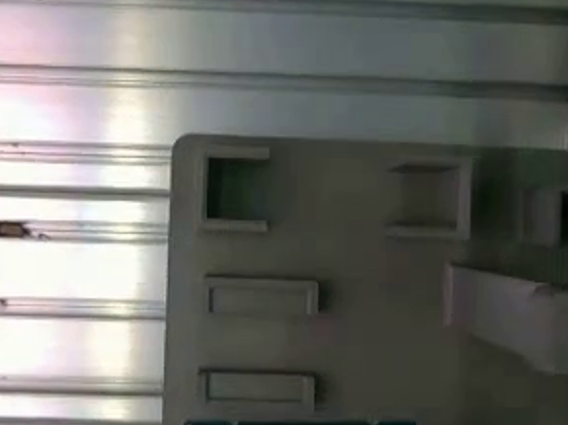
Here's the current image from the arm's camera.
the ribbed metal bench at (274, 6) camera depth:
40 centimetres
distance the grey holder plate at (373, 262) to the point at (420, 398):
7 centimetres
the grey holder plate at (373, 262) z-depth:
39 centimetres
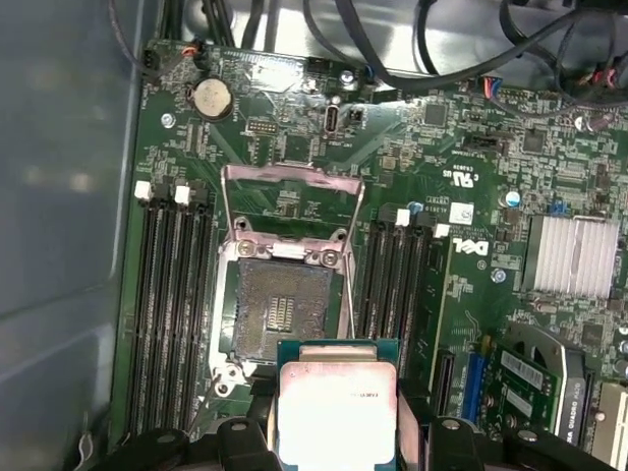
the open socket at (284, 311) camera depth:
23 centimetres
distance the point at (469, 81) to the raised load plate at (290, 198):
12 centimetres
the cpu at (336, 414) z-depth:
14 centimetres
